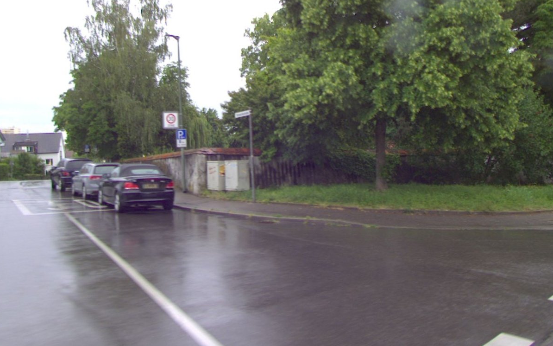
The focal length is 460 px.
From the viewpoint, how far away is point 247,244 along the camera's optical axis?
15.7m

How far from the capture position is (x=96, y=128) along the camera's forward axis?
3717 cm

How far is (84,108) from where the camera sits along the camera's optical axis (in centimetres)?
3793

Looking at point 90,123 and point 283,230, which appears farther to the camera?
point 90,123

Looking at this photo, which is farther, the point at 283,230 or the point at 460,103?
the point at 460,103

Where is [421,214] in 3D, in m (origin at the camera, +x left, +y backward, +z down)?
(-3.78, -12.80, 1.04)

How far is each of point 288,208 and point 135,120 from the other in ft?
81.7

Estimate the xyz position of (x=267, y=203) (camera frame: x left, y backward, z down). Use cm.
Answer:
(31, -1417, 91)

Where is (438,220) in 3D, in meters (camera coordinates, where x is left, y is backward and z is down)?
(-3.95, -11.98, 1.11)

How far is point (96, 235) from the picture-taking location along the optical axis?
897cm

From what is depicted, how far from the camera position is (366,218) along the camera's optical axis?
11.9 metres

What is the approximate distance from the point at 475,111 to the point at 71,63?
30107mm

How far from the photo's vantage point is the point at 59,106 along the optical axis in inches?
1493

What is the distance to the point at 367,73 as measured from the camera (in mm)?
13081

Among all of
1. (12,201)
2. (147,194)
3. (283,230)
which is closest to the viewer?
(283,230)

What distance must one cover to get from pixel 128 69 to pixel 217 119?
59.4ft

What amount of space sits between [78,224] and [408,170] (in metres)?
15.4

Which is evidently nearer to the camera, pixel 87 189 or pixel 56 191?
pixel 87 189

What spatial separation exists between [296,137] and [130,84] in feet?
76.3

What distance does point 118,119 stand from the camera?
112 feet

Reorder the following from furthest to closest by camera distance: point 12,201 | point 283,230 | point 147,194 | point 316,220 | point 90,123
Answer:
point 90,123
point 12,201
point 147,194
point 316,220
point 283,230

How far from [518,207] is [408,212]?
323 cm

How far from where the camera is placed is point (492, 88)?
14368 millimetres
